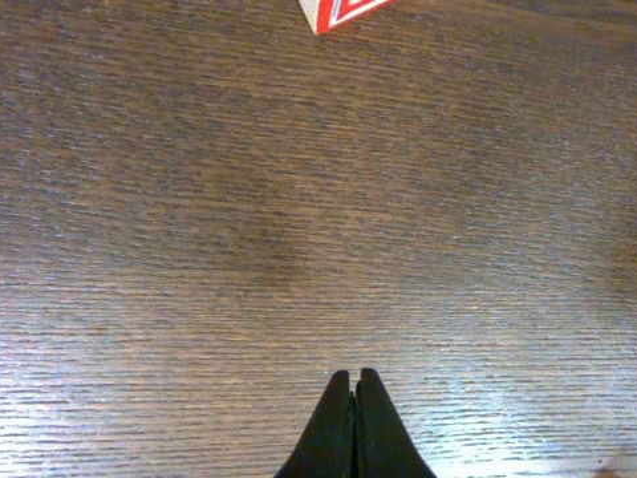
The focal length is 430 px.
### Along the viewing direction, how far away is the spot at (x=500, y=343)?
12.7 cm

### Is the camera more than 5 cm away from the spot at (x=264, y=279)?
yes

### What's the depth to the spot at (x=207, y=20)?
10.9 cm

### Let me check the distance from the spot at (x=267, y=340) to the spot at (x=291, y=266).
2.3 cm

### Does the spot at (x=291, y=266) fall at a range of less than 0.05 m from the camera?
no

